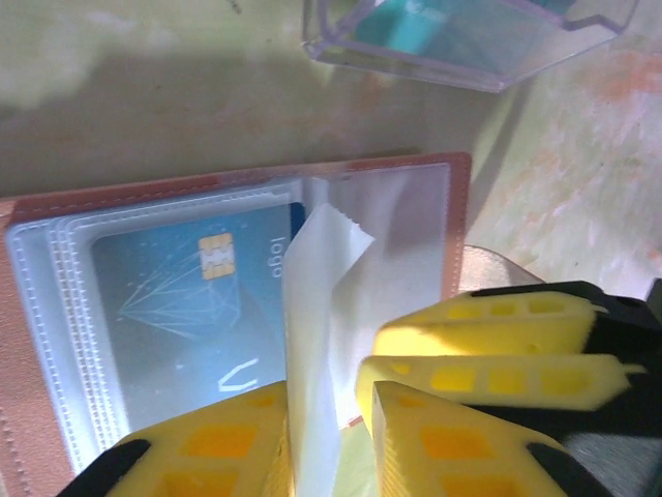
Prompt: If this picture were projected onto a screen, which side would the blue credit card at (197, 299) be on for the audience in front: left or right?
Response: left

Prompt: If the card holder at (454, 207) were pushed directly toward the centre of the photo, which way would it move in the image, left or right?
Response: left

